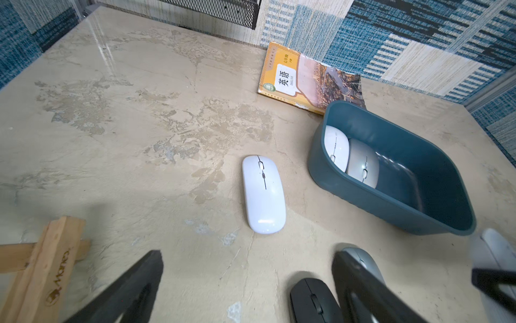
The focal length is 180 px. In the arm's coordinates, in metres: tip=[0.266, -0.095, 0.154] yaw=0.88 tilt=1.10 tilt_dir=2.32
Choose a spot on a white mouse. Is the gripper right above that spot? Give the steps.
White mouse: pixel (266, 209)
Going straight down, the gripper lands at: (219, 277)
Offset right in the picture ≈ 0.051 m
Offset up in the picture ≈ 0.069 m
Picture right, in the arm's axes = (cos(yaw), sin(yaw)) = (cos(0.88), sin(0.88)) = (0.637, 0.771)
Picture up, in the arm's axes = (-sin(yaw), cos(yaw)) = (-0.771, 0.637)
Move = offset right × picture right + offset up × picture up = 0.051 × (0.637, 0.771) + 0.069 × (-0.771, 0.637) = (-0.021, 0.083) m
Goal = tip + move = (0.266, -0.095) + (-0.021, 0.083) = (0.245, -0.012) m
Length of the move = √((-0.021)² + 0.083²) = 0.086 m
Lined up (within 0.02 m)? 0.086 ≥ 0.02, so no
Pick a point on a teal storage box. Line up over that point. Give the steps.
Teal storage box: pixel (418, 197)
Going straight down, the gripper lands at: (219, 277)
Offset right in the picture ≈ 0.359 m
Offset up in the picture ≈ 0.122 m
Picture right, in the arm's axes = (cos(yaw), sin(yaw)) = (cos(0.88), sin(0.88)) = (0.637, 0.771)
Picture up, in the arm's axes = (-sin(yaw), cos(yaw)) = (-0.771, 0.637)
Move = offset right × picture right + offset up × picture up = 0.359 × (0.637, 0.771) + 0.122 × (-0.771, 0.637) = (0.135, 0.355) m
Goal = tip + move = (0.266, -0.095) + (0.135, 0.355) = (0.401, 0.260) m
Length of the move = √(0.135² + 0.355²) = 0.380 m
Lined up before moving (within 0.02 m)? 0.380 ≥ 0.02, so no
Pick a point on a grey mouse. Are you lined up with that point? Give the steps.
Grey mouse: pixel (362, 169)
Going straight down, the gripper lands at: (219, 277)
Offset right in the picture ≈ 0.228 m
Offset up in the picture ≈ 0.147 m
Picture right, in the arm's axes = (cos(yaw), sin(yaw)) = (cos(0.88), sin(0.88)) = (0.637, 0.771)
Picture up, in the arm's axes = (-sin(yaw), cos(yaw)) = (-0.771, 0.637)
Move = offset right × picture right + offset up × picture up = 0.228 × (0.637, 0.771) + 0.147 × (-0.771, 0.637) = (0.032, 0.269) m
Goal = tip + move = (0.266, -0.095) + (0.032, 0.269) = (0.298, 0.174) m
Length of the move = √(0.032² + 0.269²) = 0.271 m
Lined up (within 0.02 m)? 0.271 ≥ 0.02, so no
